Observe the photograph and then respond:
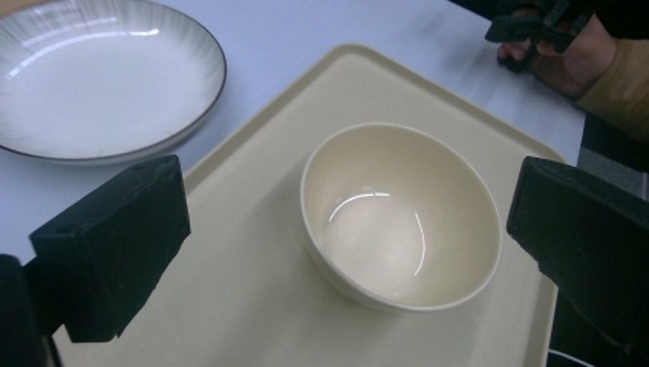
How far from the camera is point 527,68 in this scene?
0.406 m

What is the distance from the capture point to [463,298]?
0.169 m

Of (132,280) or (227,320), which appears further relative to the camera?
(227,320)

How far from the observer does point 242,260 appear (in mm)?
221

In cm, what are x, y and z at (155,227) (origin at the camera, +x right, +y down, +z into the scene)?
(-3.8, 1.0, 7.3)

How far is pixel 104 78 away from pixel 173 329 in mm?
218

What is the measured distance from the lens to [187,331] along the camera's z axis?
0.633 ft

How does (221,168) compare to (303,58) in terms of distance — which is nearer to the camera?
(221,168)

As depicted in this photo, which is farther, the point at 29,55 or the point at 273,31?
the point at 273,31

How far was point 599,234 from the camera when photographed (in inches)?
2.59

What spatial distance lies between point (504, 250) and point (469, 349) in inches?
3.45

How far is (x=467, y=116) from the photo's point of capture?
1.133 ft

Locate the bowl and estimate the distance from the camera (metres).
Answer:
(401, 213), 0.256 metres

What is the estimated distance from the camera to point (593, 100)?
371 millimetres

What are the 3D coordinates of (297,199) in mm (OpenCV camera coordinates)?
(-21, 12, 255)

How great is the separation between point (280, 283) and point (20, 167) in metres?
0.198

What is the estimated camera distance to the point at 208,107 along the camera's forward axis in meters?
0.248

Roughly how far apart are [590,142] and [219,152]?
1.377ft
